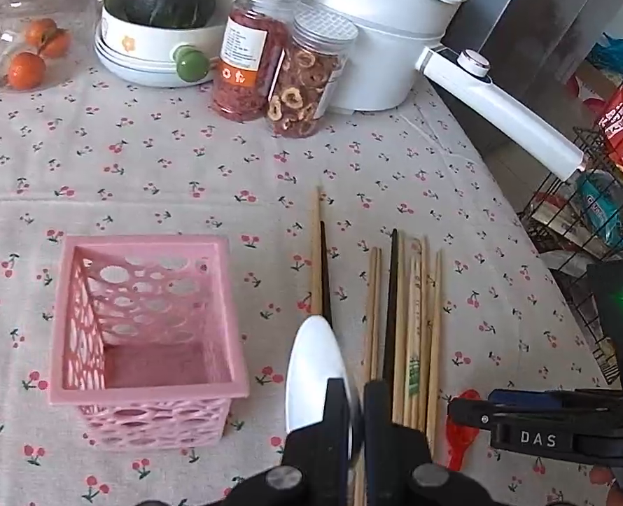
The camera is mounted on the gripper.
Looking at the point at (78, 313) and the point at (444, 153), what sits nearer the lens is the point at (78, 313).
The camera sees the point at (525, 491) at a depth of 24.3 cm.
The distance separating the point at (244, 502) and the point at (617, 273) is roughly 19.0 cm.
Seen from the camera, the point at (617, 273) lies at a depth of 16.8 cm.
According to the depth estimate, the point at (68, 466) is 19.0 cm from the camera.
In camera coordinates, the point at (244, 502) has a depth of 6.9 cm.
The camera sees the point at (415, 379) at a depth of 27.8 cm.
